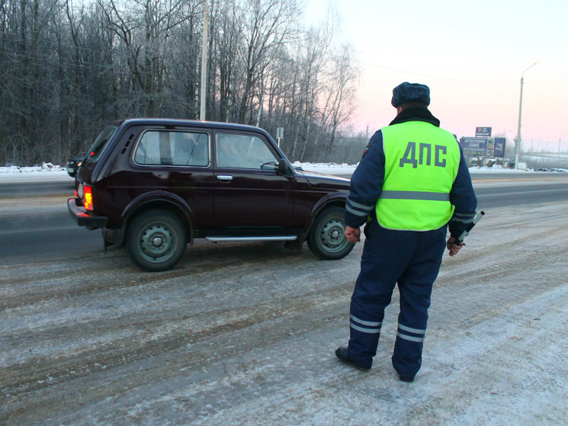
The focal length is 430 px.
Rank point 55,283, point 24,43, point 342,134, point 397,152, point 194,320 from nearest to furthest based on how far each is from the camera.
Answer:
point 397,152 → point 194,320 → point 55,283 → point 24,43 → point 342,134

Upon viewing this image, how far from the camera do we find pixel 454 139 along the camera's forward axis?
2.99 metres

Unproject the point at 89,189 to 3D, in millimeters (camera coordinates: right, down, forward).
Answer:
(-2248, -274, 4979)

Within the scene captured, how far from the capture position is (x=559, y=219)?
11326 millimetres

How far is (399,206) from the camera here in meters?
2.84

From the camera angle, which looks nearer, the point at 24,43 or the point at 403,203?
the point at 403,203

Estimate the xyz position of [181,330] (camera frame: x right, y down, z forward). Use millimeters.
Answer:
(-881, 1012, 3712)

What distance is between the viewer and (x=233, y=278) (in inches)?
204

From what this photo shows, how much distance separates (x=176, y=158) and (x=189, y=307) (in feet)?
6.40

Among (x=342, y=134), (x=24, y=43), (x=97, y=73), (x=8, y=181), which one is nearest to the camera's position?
(x=8, y=181)

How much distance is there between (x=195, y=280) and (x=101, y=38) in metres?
33.4

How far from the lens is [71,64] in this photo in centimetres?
3017

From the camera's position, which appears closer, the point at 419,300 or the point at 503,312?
the point at 419,300

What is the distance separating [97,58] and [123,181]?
31546 millimetres

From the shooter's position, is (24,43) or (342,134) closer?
(24,43)

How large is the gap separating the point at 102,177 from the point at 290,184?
2339 mm

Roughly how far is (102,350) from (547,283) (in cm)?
516

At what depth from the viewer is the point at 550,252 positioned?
725cm

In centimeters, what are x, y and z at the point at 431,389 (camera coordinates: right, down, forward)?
(100, 119, 291)

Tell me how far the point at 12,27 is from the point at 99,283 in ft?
94.4

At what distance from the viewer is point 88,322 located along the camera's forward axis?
3.80 meters

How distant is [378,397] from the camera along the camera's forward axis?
9.18 ft

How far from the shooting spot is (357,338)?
3061mm
